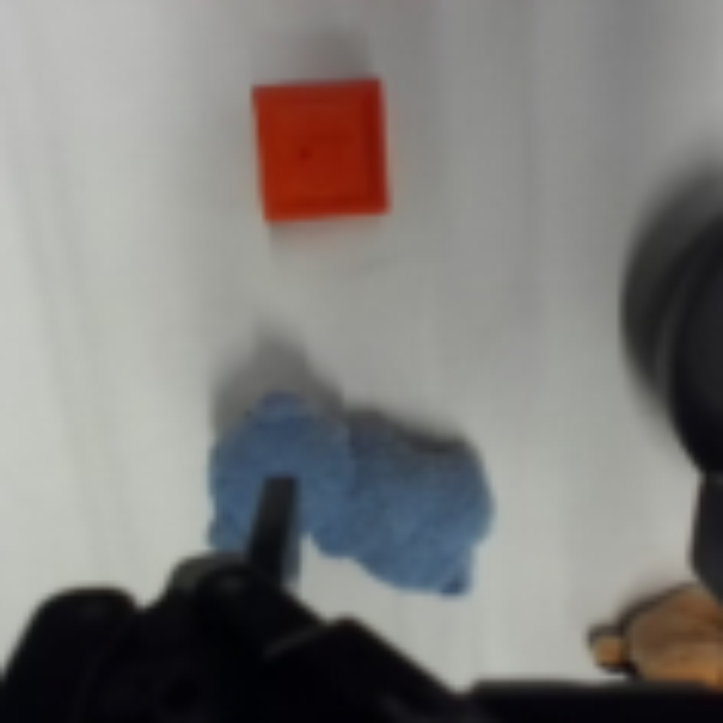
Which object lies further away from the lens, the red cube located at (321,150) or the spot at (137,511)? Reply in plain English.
Depth comparison of the red cube located at (321,150) and the spot at (137,511): the farther is the spot at (137,511).
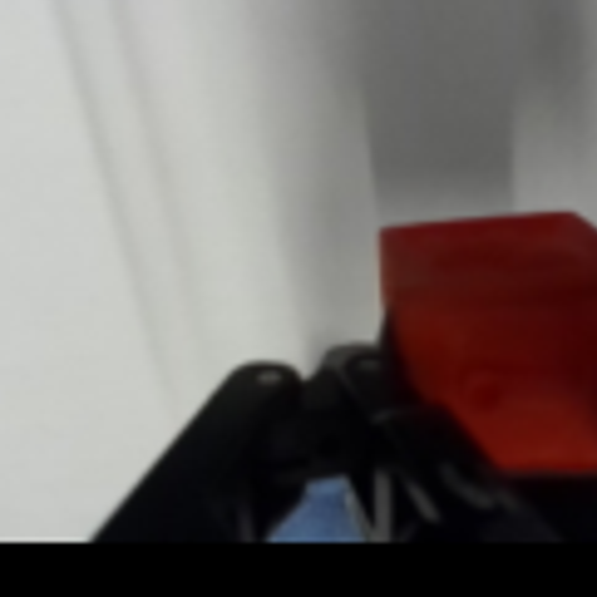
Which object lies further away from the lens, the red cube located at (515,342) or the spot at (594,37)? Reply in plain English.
Depth comparison of the red cube located at (515,342) and the spot at (594,37): the farther is the spot at (594,37).
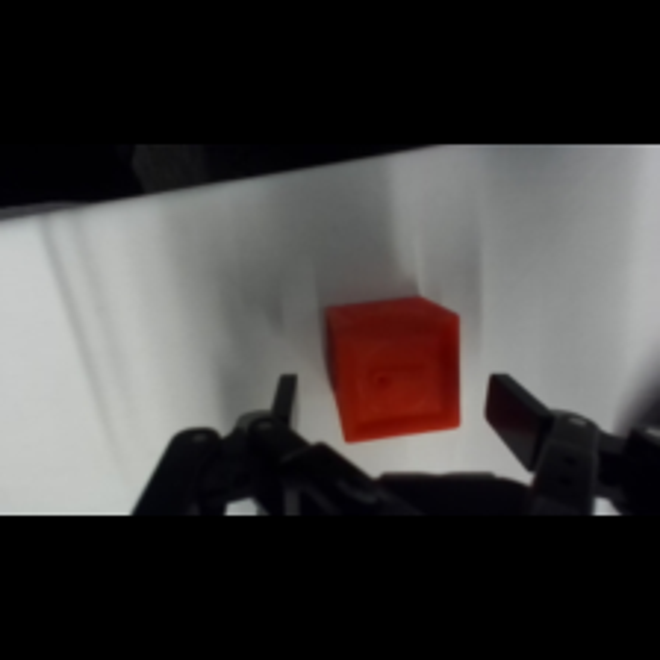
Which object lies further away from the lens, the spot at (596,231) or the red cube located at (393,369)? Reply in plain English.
Depth comparison of the spot at (596,231) and the red cube located at (393,369): the farther is the spot at (596,231).
